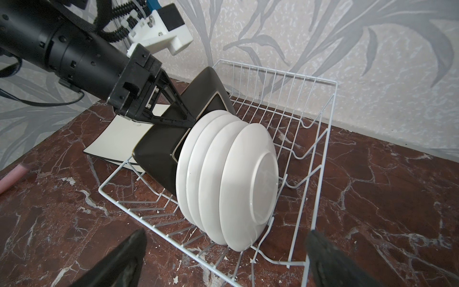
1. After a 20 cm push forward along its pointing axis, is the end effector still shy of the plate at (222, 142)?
no
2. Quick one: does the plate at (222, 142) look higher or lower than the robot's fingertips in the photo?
higher
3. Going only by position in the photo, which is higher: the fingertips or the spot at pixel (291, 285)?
the fingertips
